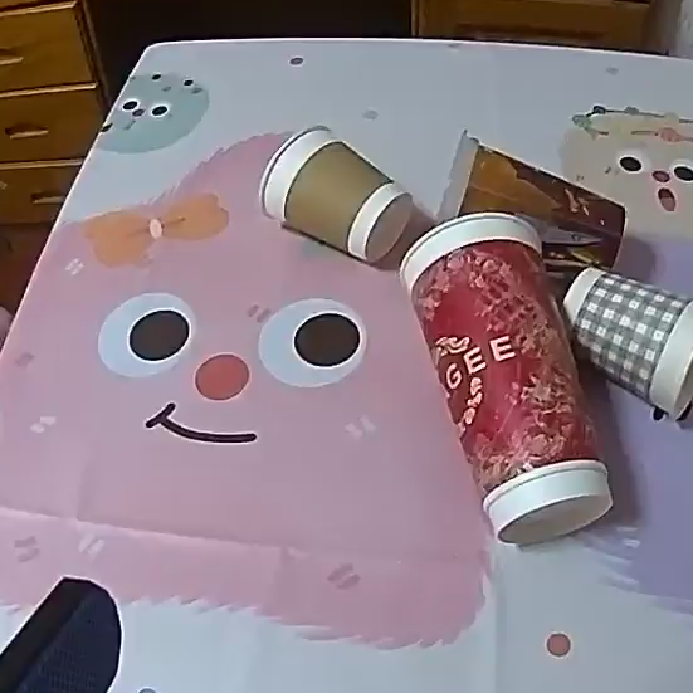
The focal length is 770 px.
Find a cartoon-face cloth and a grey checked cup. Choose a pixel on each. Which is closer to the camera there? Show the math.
Cartoon-face cloth: pixel (260, 691), depth: about 37.4 cm
Grey checked cup: pixel (645, 338), depth: about 45.1 cm
Depths: 37.4 < 45.1
Closer: cartoon-face cloth
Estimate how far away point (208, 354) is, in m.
0.50
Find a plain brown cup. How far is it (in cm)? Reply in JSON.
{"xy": [336, 194], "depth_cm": 52.7}
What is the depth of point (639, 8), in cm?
115.1
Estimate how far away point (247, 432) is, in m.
0.47
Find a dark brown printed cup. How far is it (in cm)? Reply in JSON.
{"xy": [540, 200], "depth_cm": 50.4}
